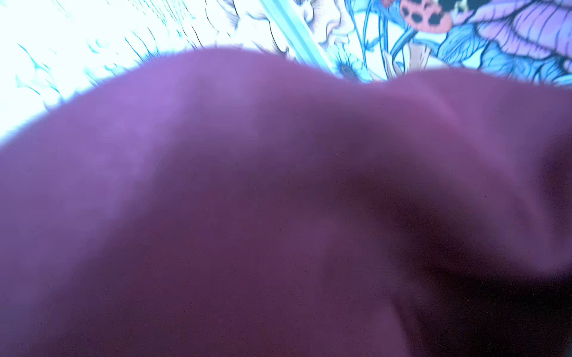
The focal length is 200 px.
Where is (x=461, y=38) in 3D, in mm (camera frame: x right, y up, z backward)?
(168, 131, -186)

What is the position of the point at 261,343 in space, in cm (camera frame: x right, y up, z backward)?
(-0.6, -4.6, -6.3)

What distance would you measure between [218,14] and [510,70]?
386 mm

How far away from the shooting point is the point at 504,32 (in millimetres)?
160

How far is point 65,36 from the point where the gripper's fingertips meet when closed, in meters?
0.43

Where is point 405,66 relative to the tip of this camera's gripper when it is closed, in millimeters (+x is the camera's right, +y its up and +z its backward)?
(168, 203, -173)

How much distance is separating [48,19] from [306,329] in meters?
0.45

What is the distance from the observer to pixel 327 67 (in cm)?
43.0

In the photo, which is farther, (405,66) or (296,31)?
(296,31)

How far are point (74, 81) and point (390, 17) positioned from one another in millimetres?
448

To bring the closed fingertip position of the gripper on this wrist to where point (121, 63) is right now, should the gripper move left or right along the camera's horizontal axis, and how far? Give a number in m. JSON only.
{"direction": "left", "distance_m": 0.252}

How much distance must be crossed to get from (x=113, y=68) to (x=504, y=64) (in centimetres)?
48.9

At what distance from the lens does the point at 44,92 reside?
300 mm

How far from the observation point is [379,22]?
241mm

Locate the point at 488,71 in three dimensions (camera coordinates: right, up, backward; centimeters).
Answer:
(19.9, 10.5, -19.1)

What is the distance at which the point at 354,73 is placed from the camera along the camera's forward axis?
0.38 metres

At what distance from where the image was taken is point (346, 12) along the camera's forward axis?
0.885ft

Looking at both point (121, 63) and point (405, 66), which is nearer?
point (405, 66)

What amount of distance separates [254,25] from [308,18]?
0.317ft

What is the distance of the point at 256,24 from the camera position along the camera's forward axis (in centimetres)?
36.5

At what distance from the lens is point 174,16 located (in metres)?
0.31

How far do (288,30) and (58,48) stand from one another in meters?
0.35

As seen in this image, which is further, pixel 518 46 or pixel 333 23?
pixel 333 23

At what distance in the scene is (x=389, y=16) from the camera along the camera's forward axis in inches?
8.82

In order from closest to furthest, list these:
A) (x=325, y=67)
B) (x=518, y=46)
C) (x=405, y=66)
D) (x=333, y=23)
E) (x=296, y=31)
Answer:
1. (x=518, y=46)
2. (x=405, y=66)
3. (x=333, y=23)
4. (x=296, y=31)
5. (x=325, y=67)

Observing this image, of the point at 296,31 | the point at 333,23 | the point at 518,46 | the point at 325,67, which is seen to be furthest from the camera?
the point at 325,67
